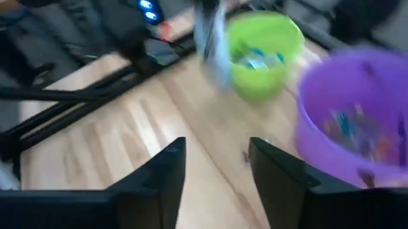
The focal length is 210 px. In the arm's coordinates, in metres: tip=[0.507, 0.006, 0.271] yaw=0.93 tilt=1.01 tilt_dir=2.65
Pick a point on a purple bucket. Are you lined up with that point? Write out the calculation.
Purple bucket: at (356, 121)
Going straight down, the gripper lands at: (249, 225)
Offset right in the image ~ 0.201 m
Offset up in the image ~ 0.146 m
Image right, in the arm's axes = (cos(yaw), sin(yaw)) = (cos(0.93), sin(0.93)) = (0.598, 0.802)
Image up, in the arm's axes = (-sin(yaw), cos(yaw)) = (-0.802, 0.598)
Move = offset right * image right + offset up * image up = 0.201 * (0.598, 0.802) + 0.146 * (-0.802, 0.598) = (0.003, 0.249) m
Target = tip + move = (0.507, 0.006) + (0.003, 0.249) = (0.510, 0.255) m
Distance to move = sqrt(0.003**2 + 0.249**2) = 0.249 m
Lined up (within 0.02 m)? 0.249 >= 0.02, so no
